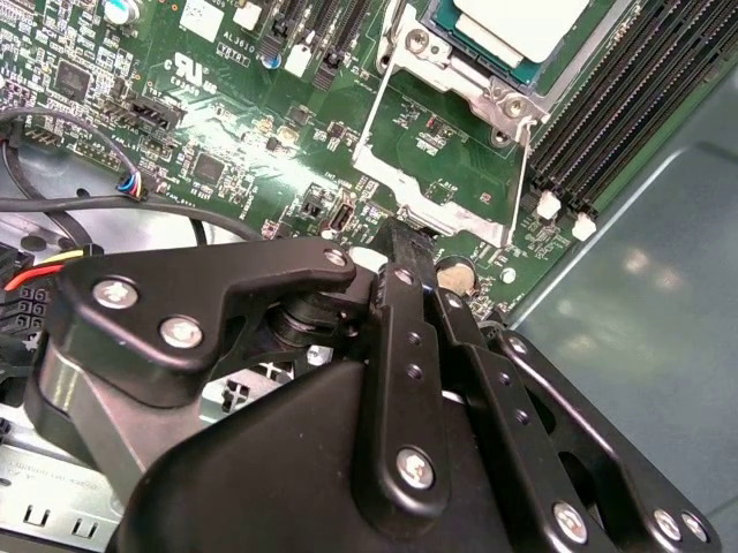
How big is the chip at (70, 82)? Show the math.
Physical size ≈ 1.3 cm
Edges: (64, 96), (78, 67)
Size in pixels = sqrt((78 - 64)^2 + (96 - 67)^2) = 32 px
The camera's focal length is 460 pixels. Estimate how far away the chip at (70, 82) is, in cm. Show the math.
Depth = focal length * physical size / size in pixels = 460 * 1.3 / 32 = 18.7 cm
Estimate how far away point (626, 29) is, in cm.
16.9
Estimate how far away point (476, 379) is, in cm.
9.2
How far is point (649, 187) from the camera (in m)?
0.193
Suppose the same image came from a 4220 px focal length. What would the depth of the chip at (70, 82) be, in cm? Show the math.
Depth = focal length * physical size / size in pixels = 4220 * 1.3 / 32 = 171.4 cm
